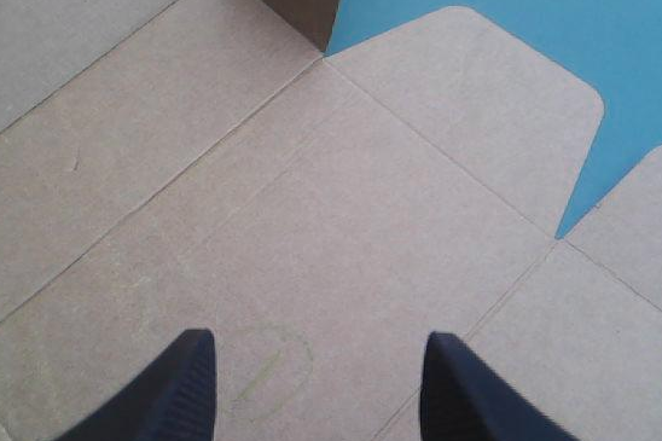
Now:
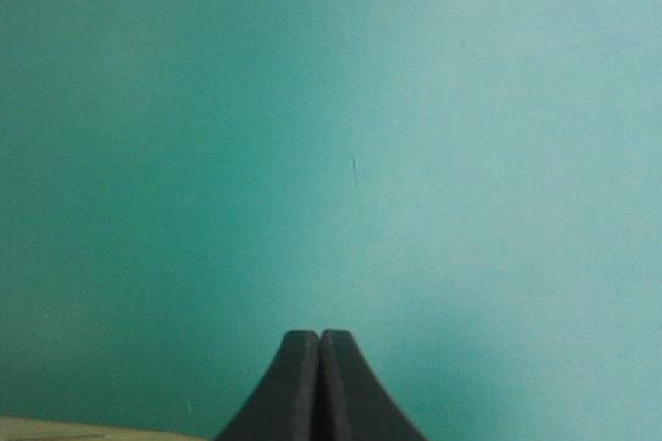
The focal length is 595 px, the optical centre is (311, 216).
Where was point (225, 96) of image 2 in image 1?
out of view
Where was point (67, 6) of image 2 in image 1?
out of view
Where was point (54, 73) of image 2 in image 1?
out of view
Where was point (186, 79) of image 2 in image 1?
out of view
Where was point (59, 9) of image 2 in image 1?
out of view
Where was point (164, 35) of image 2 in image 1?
out of view
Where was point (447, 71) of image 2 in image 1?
out of view
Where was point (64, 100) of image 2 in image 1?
out of view
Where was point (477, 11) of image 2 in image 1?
out of view
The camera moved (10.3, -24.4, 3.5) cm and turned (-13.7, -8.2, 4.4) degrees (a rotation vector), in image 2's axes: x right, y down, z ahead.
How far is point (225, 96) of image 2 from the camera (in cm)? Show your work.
Same point in image 1: out of view, so can't triangulate
Estimated depth ≈ 34.6 cm
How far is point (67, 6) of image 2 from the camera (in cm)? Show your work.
Same point in image 1: out of view, so can't triangulate
Estimated depth ≈ 37.9 cm
